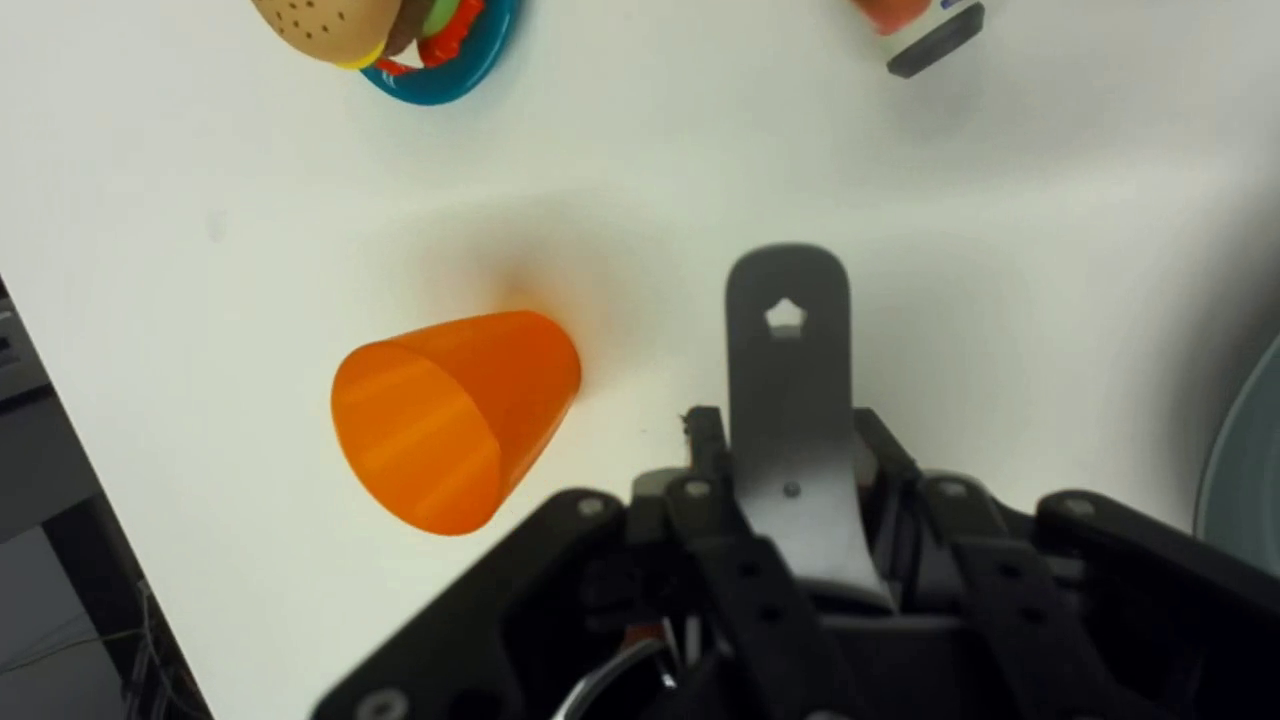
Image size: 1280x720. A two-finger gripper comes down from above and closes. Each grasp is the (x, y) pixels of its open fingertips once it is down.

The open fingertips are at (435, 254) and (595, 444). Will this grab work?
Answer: No

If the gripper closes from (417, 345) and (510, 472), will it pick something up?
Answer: No

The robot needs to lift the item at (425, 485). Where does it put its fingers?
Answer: [[396, 314], [529, 502]]

